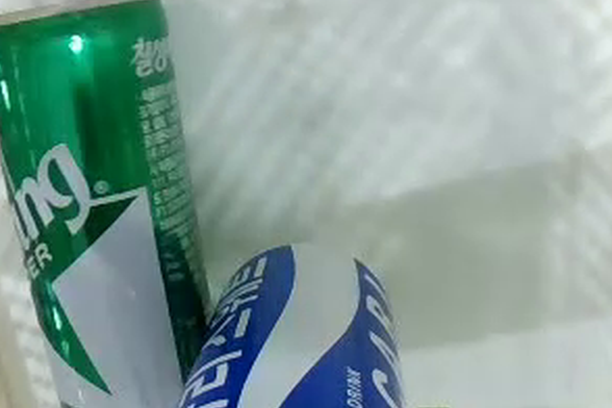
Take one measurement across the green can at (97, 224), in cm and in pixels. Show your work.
True size ≈ 4.8 cm
Opposite edges: (18, 240), (192, 207)
Size in pixels = √((192 - 18)² + (240 - 207)²) = 177 px
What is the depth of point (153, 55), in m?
0.183
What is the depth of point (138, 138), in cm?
18.4
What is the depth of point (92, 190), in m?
0.183
